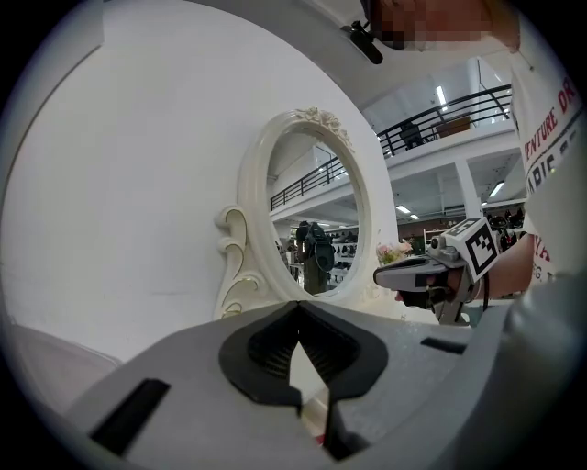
**please estimate depth for the surface at x=179, y=273
A rough figure will do. Answer in a sentence.**
From where the picture was taken, the surface at x=179, y=273 is about 22 centimetres away.

**Judging by depth only, is the surface at x=330, y=317 nearer to the viewer than the surface at x=212, y=155?**
yes

**Depth to the surface at x=305, y=285, please. A rough figure will do. Answer in a sentence.**
The surface at x=305, y=285 has a depth from the camera of 35 centimetres.

**Which one is farther, camera-wise: the surface at x=343, y=295 or the surface at x=322, y=147? Answer in a sentence.**
When the surface at x=343, y=295 and the surface at x=322, y=147 are compared by camera distance, the farther is the surface at x=322, y=147.

**In this picture, how far from the camera is the surface at x=262, y=117? A rough figure will do. Tell me briefly.**
The depth of the surface at x=262, y=117 is 33 centimetres.

